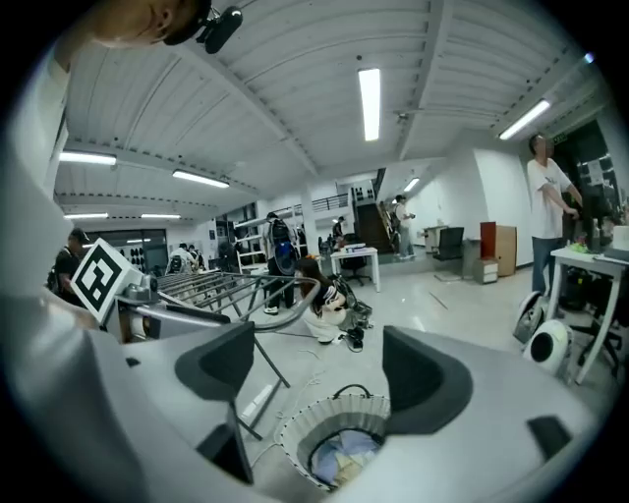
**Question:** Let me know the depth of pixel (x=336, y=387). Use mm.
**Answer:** Close to 823 mm.

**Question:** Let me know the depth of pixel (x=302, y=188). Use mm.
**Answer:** Close to 3704 mm.

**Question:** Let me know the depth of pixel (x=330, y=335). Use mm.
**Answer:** Close to 1371 mm.

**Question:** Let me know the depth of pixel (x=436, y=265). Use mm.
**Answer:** Close to 2917 mm.

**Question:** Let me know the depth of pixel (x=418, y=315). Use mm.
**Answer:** Close to 1498 mm.

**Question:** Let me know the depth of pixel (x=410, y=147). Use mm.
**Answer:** Close to 2599 mm.

